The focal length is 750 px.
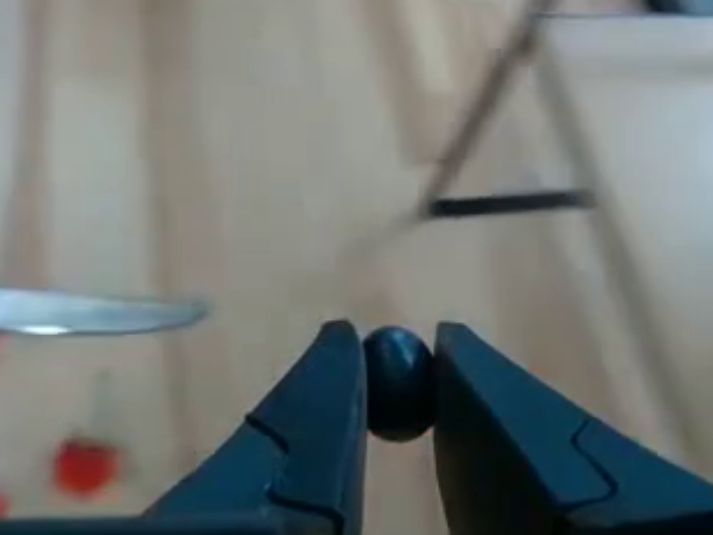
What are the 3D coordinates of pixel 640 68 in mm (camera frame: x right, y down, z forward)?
(111, -78, 293)

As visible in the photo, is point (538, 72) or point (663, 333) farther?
point (538, 72)

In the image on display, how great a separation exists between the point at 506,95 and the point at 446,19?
2.74 inches

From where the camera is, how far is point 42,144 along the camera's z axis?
0.40 metres

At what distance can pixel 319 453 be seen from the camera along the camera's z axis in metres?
0.07

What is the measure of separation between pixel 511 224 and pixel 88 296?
229 mm

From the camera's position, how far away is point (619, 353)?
0.40m

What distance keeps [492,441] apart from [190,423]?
0.933 ft

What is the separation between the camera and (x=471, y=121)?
35.3 centimetres

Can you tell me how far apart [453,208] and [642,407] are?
143 mm

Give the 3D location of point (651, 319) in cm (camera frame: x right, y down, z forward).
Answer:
(9.4, 1.6, 24.3)

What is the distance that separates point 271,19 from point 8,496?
1.011 ft

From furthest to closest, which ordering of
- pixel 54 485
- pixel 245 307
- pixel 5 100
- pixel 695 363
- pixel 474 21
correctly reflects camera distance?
pixel 474 21, pixel 5 100, pixel 245 307, pixel 54 485, pixel 695 363

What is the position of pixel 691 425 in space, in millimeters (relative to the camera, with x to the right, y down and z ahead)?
(100, 47, 229)

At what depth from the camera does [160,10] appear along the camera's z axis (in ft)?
1.49

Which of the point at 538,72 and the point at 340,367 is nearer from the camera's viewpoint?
the point at 340,367

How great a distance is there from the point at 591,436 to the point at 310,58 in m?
0.41

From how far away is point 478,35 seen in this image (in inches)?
19.38

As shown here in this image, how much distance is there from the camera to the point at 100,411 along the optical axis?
0.34 metres

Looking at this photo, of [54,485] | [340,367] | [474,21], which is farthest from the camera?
[474,21]

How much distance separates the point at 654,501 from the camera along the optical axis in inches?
2.44

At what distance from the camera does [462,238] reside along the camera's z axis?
1.369ft

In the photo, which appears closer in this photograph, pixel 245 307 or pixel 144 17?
pixel 245 307
